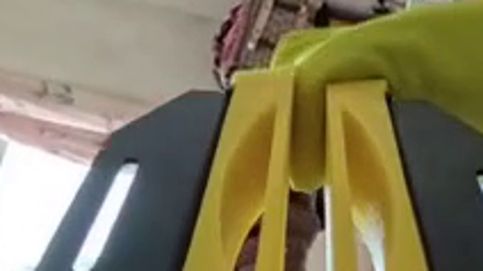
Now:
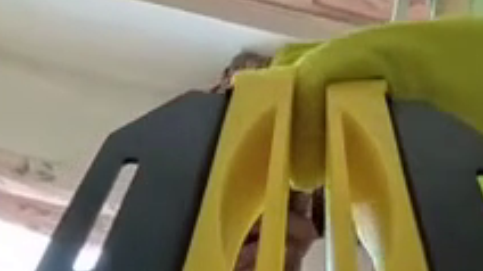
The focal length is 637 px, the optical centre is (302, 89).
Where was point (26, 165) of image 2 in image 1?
[45, 87]
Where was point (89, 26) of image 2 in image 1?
out of view
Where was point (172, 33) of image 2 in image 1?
out of view
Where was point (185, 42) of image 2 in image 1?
out of view
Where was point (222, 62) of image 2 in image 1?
out of view
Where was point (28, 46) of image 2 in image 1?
out of view
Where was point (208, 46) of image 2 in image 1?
out of view
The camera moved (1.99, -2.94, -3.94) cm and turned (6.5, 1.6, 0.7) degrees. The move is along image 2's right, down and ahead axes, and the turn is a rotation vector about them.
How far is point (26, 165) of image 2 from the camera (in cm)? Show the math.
Same point in image 1: (45, 87)
Lens distortion: too large to triangulate
Depth by eye: about 344.3 cm
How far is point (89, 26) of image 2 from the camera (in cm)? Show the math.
Same point in image 1: out of view, so can't triangulate
Depth by eye: about 310.4 cm
